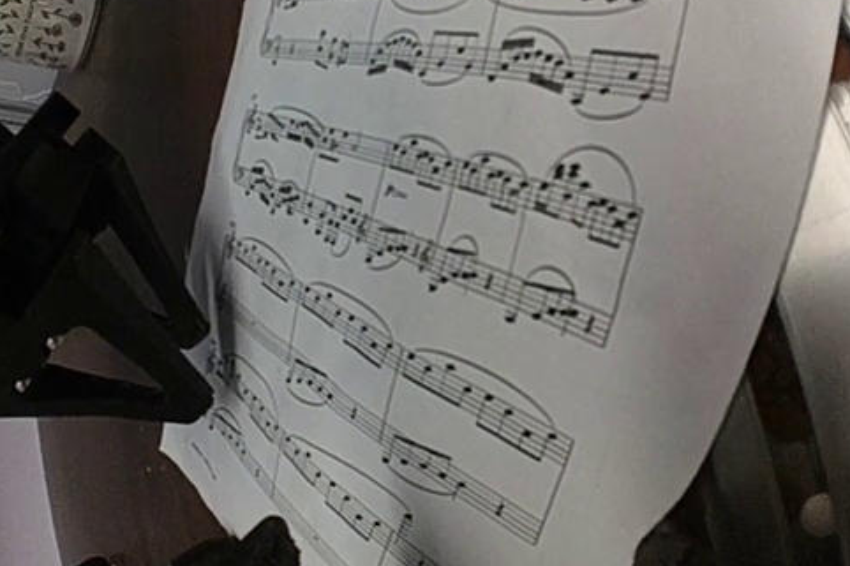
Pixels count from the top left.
**The page at (524, 103), left or right of the fingertips, and how much? Use centimeters. Count right as positive.**
+1.1

**State the up/down offset of the page at (524, 103) from the gripper's pointing line in the gripper's frame. Use centimeters. Positive means up.**
+6.4

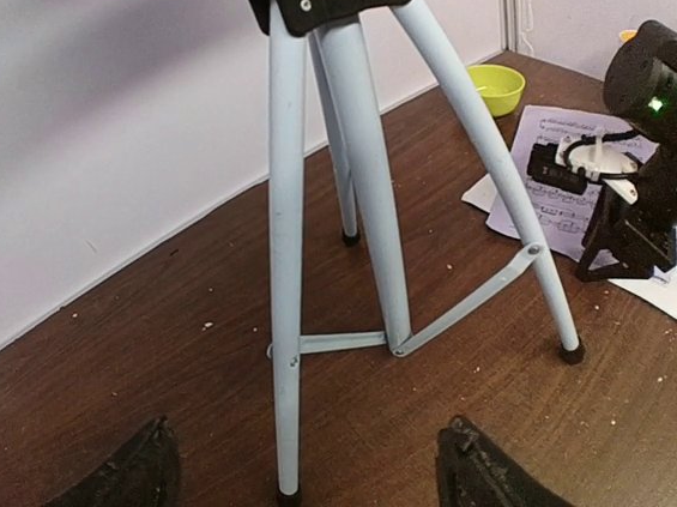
**The tripod leg at (286, 48), left or right of the fingertips, and how much? Use centimeters. Count right as positive.**
-0.8

**State the up/down offset of the tripod leg at (286, 48) from the gripper's pointing line in the gripper's frame. Use centimeters. Count up as positive.**
+9.1

